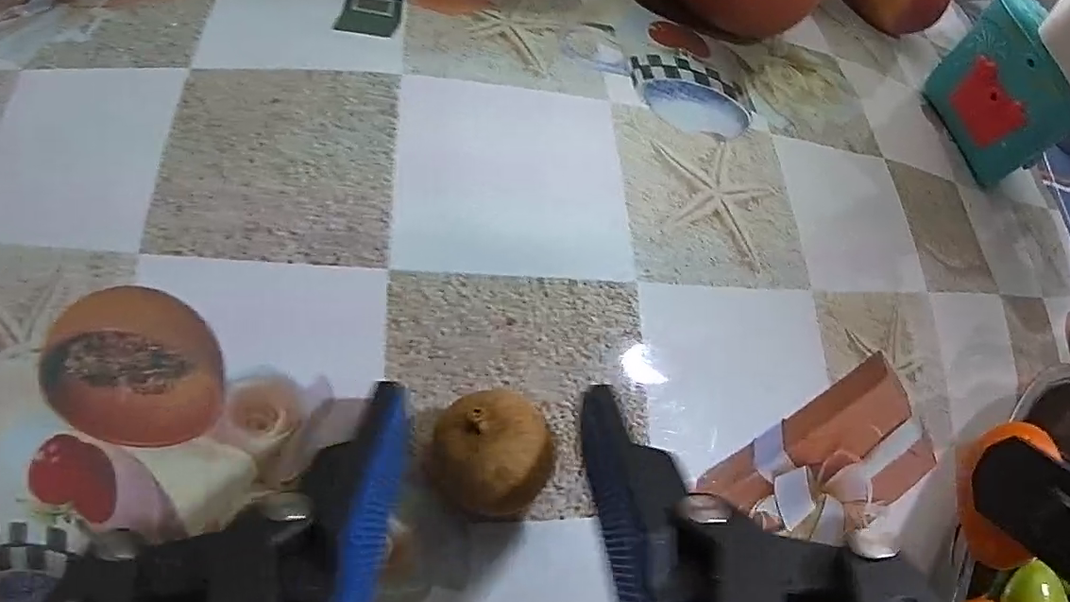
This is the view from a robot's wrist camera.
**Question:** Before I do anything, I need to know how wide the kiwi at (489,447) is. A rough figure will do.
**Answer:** approximately 1 inch

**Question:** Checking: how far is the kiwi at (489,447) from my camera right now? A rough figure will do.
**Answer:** approximately 4 inches

